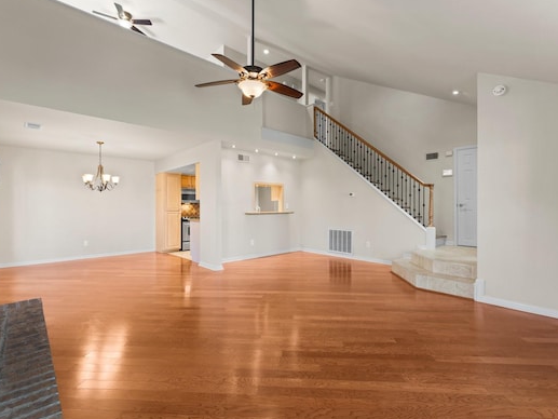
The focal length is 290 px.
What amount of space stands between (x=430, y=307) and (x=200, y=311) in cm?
281

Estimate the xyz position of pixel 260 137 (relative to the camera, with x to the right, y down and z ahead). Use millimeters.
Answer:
(-377, -1475, 6001)

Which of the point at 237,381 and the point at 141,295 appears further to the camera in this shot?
the point at 141,295

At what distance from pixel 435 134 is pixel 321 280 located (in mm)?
4485

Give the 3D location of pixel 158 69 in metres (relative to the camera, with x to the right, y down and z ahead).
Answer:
(-1.80, -2.08, 4.34)

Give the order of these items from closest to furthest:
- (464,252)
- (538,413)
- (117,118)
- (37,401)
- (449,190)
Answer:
(37,401) < (538,413) < (117,118) < (464,252) < (449,190)

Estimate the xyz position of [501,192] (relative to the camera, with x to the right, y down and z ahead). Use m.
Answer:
(2.77, -0.21, 3.65)

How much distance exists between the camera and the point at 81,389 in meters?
2.01

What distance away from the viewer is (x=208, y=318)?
3.30 metres

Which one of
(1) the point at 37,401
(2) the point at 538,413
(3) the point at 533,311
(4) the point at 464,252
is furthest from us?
(4) the point at 464,252

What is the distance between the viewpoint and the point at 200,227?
600 centimetres

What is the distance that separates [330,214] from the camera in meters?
7.30

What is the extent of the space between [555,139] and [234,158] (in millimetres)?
5220

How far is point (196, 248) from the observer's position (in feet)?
20.6

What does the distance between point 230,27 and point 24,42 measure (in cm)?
413

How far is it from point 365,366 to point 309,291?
2.02 metres

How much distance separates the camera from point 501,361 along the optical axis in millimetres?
2386

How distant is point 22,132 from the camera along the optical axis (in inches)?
187

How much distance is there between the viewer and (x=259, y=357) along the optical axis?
2.44 meters

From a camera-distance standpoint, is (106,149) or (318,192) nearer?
(106,149)

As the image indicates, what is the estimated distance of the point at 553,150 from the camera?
10.8 feet

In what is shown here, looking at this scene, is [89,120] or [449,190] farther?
[449,190]

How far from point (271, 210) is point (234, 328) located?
541cm
